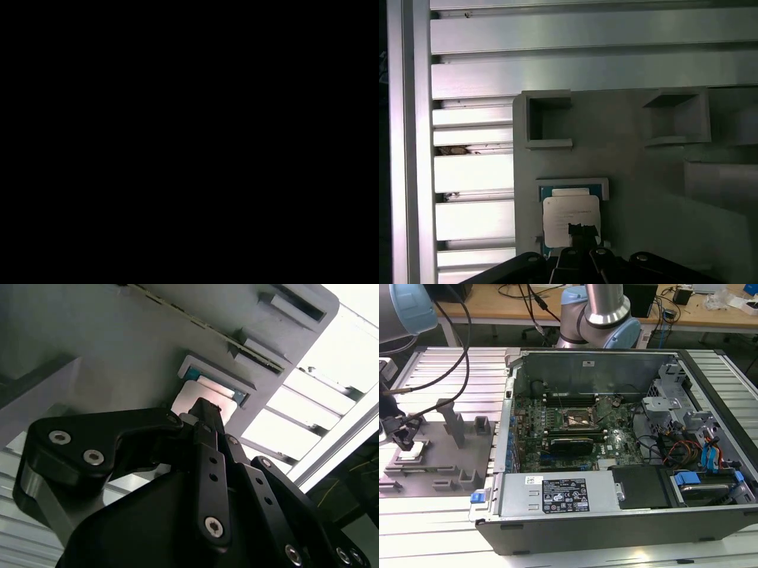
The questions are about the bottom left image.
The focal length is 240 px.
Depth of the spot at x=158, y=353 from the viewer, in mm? 168mm.
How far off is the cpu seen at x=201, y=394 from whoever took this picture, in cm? 16.8cm.
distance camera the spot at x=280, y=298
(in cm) 12.6cm.
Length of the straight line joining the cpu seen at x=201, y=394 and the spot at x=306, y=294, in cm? 8.5cm.
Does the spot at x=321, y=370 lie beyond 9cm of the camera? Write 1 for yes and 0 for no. 1
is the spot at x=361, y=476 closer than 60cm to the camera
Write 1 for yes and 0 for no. 0
